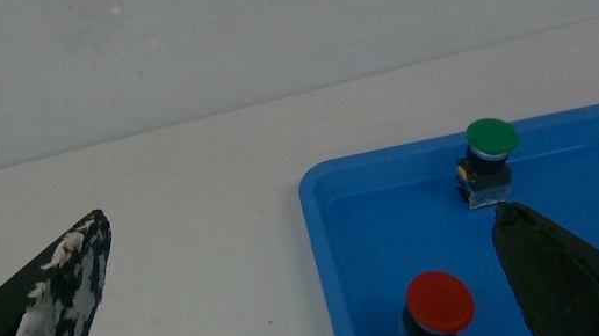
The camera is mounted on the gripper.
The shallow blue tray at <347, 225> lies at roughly 40 cm from the camera.
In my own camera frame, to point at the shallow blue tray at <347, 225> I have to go down.
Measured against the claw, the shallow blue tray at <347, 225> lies right.
